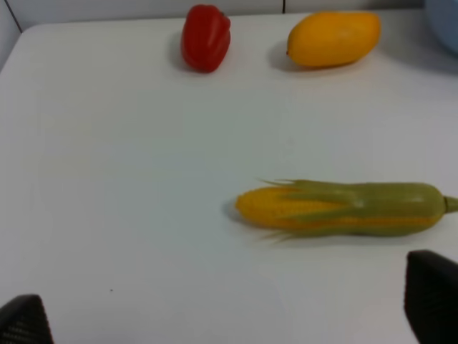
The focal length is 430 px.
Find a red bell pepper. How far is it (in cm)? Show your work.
Location: (205, 36)
Edges: (181, 38), (230, 38)
Apparent span = 230 - 181 = 49 px
Physical span: about 5.4 cm
Depth = focal length * physical span / apparent span = 430 * 5.4 / 49 = 47.4 cm
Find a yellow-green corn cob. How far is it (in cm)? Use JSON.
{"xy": [343, 207], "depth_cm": 32.3}
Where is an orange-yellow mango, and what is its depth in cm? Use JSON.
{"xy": [333, 38], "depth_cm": 44.2}
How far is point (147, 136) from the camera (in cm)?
42.3
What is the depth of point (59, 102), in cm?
46.0
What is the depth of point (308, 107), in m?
0.44
